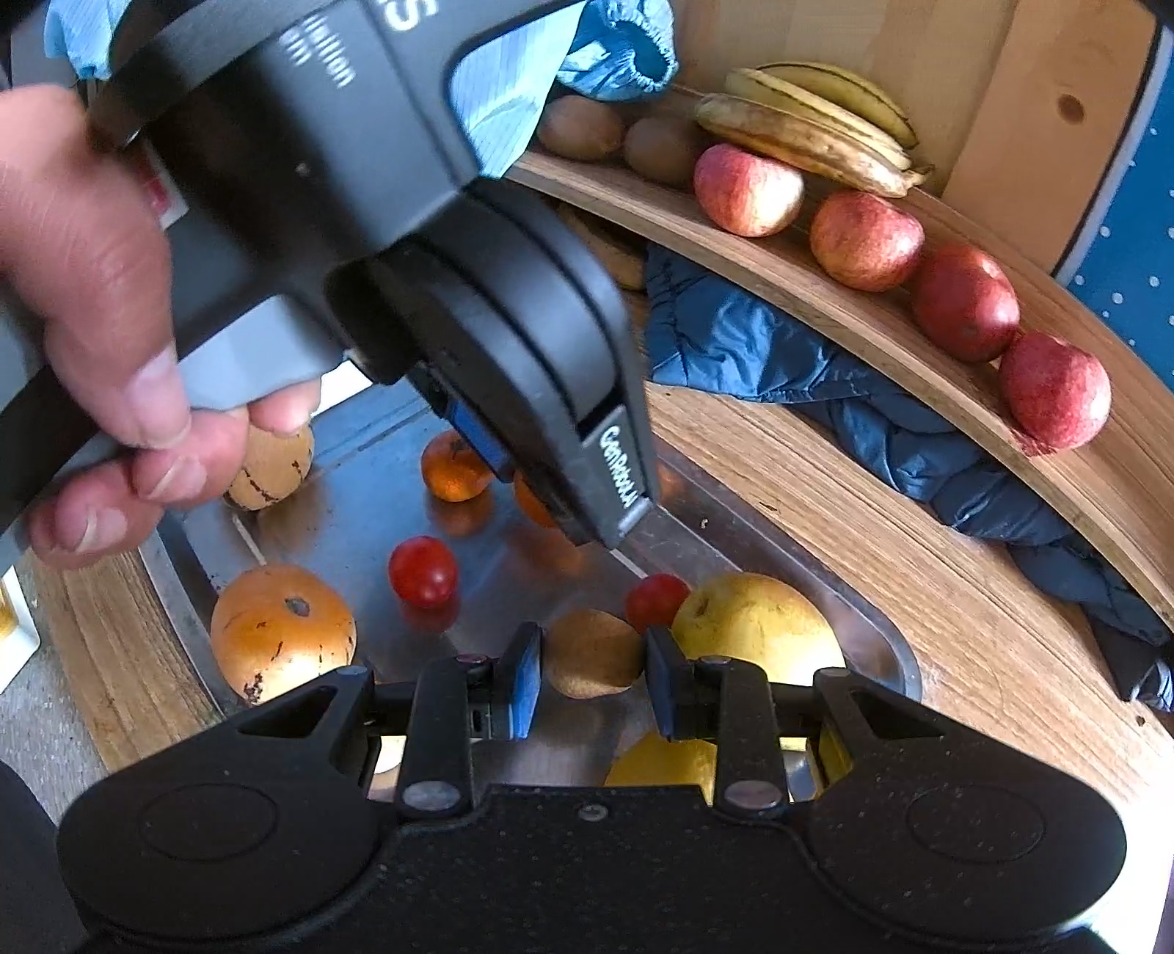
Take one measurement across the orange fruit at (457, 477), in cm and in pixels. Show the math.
Real size ≈ 2.8 cm
Edges: (428, 443), (474, 497)
Size in pixels = √((474 − 428)² + (497 − 443)²) = 71 px
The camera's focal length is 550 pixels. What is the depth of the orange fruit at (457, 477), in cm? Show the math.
Depth = focal length × real size / size in pixels = 550 × 2.8 / 71 = 21.7 cm
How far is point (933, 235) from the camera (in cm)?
26.1
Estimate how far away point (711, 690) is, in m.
0.10
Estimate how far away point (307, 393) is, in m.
0.09
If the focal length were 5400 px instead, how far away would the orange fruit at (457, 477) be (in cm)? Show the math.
Depth = focal length × real size / size in pixels = 5400 × 2.8 / 71 = 213.0 cm
